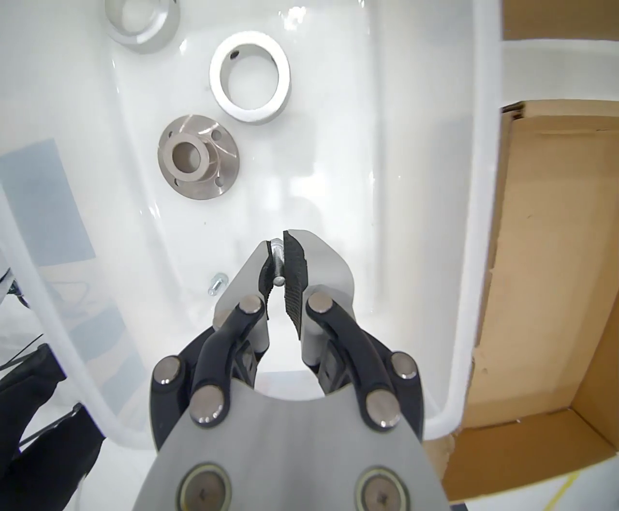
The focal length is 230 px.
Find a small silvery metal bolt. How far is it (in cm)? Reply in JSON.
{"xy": [220, 281], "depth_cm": 19.8}
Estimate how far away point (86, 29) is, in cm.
13.7
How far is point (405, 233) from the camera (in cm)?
18.0
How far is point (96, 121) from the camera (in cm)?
16.0
